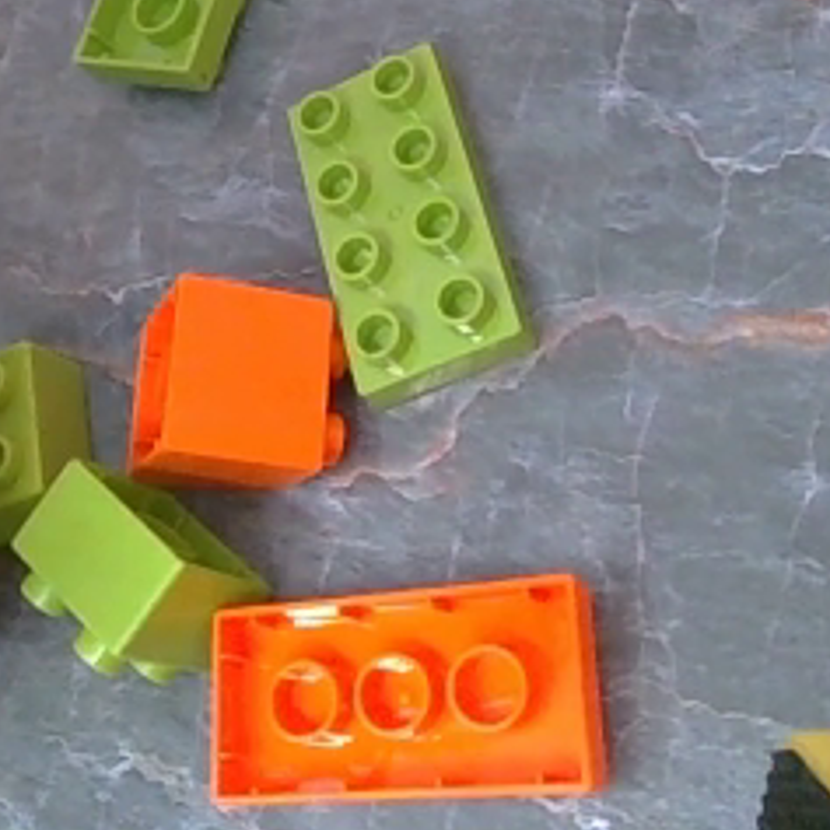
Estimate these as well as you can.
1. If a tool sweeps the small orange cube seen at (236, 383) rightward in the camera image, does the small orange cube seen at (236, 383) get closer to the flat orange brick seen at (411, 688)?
yes
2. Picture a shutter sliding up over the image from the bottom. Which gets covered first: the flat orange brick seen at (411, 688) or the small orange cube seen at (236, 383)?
the flat orange brick
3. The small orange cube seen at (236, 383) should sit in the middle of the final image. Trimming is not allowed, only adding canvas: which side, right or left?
left
